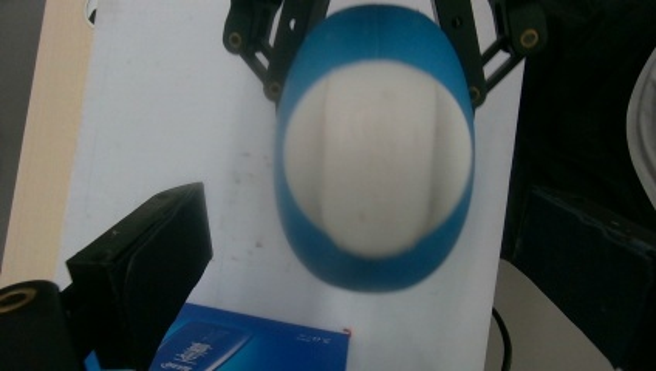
Comparing the point at [181, 350] and the point at [163, 228], the more distant object is the point at [181, 350].
The distance between the lens and the point at [149, 87] is 0.399 m.
Measured in 3D, the distance from the point at [172, 34] to the cap @ [376, 155] is 0.424 m.
Straight-line distance, the point at [293, 164] to the point at [194, 50]: 0.392 m.
The cap @ [376, 155] appears at a camera distance of 0.065 m.
From the point at [181, 350] to the point at [149, 87] it is 0.297 m.
